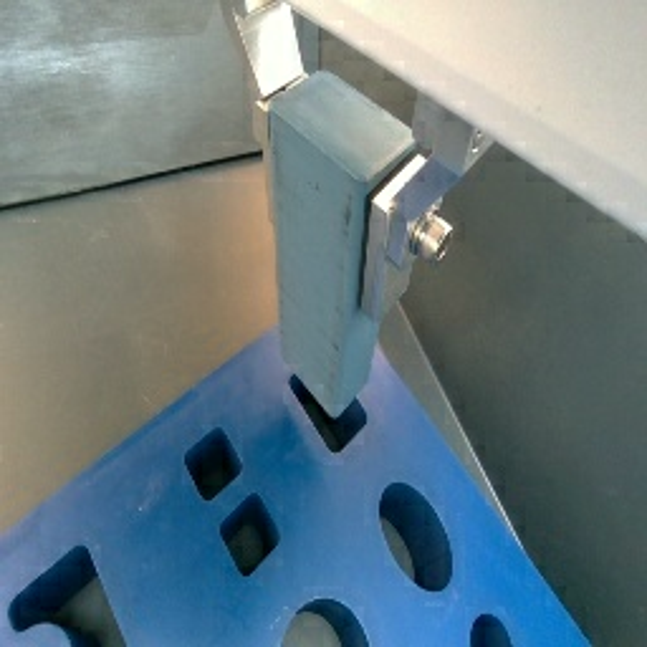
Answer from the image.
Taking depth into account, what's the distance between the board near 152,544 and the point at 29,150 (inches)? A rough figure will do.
10

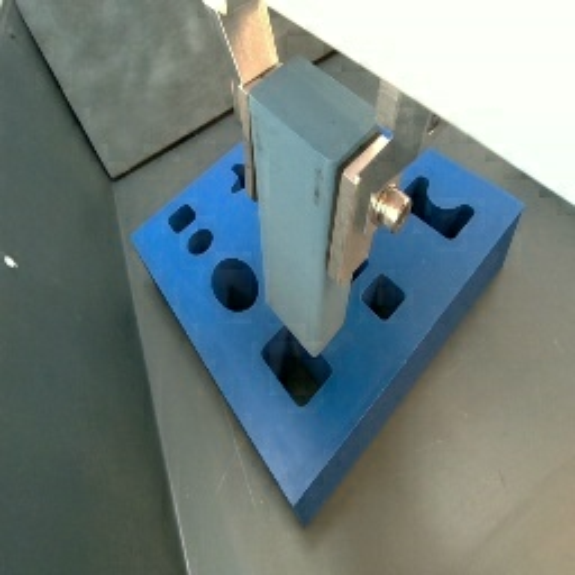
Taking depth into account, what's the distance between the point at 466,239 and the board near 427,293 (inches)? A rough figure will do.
2

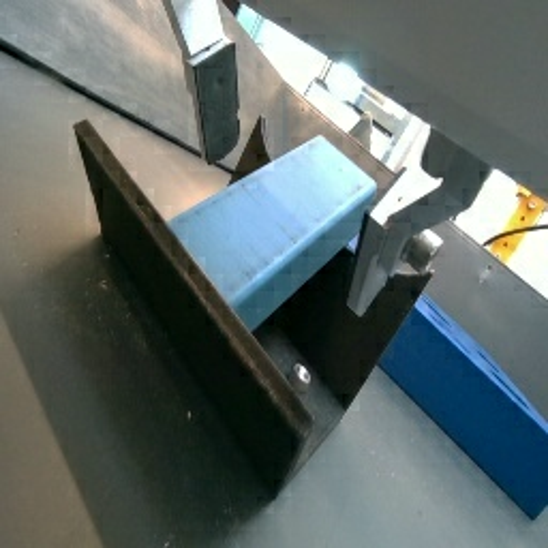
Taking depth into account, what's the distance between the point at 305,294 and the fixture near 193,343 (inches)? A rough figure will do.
3

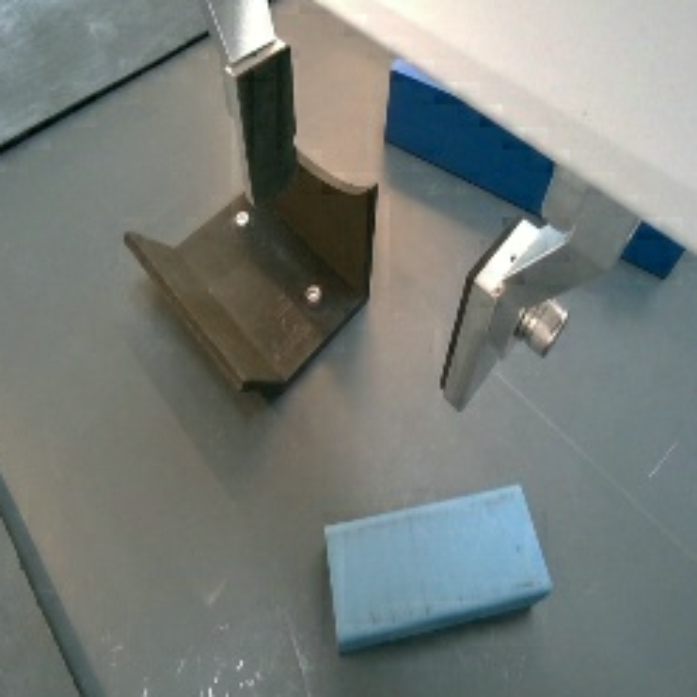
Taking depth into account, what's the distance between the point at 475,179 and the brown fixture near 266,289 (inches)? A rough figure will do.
7

